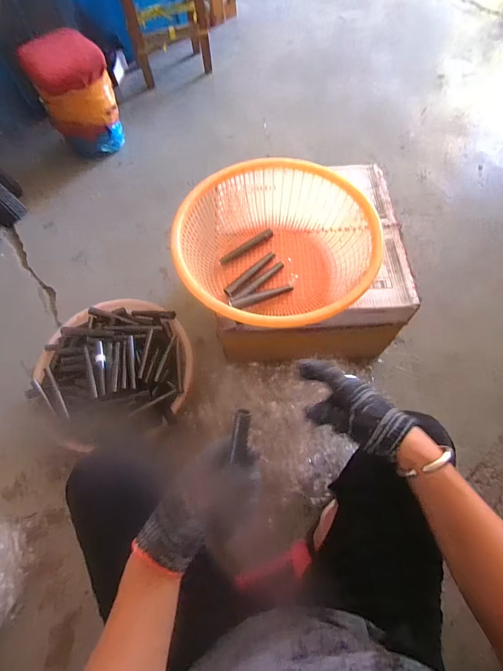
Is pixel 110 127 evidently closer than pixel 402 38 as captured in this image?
Yes

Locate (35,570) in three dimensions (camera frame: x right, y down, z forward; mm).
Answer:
(-507, 551, 753)

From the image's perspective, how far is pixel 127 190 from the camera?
1.283m

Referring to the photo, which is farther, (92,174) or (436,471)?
(92,174)

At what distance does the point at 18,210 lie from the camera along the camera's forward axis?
1.205 meters

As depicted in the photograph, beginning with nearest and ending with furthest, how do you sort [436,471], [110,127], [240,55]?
[436,471] → [110,127] → [240,55]

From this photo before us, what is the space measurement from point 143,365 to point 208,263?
29.8 centimetres

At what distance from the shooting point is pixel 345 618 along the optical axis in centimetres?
38.2

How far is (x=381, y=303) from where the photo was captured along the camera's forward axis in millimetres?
694

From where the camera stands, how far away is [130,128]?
139.2 cm

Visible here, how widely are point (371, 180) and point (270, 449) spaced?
0.742 m

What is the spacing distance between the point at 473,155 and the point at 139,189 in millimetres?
1308

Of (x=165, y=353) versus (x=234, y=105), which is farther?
(x=234, y=105)

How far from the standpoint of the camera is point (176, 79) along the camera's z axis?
1498 millimetres

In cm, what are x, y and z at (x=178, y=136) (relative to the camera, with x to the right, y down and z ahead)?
(-31.5, -85.4, 137.9)

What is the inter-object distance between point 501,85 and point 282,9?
1.164 metres

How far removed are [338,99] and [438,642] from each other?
181.6 cm

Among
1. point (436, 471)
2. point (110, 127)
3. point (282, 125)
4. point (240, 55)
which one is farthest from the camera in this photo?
point (240, 55)

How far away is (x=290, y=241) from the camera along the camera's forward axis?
2.527 ft

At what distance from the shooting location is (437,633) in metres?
0.427

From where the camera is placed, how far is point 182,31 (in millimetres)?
1392

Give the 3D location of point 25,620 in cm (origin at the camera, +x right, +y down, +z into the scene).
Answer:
(-49.6, 62.4, 70.4)

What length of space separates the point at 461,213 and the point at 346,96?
2.530 feet
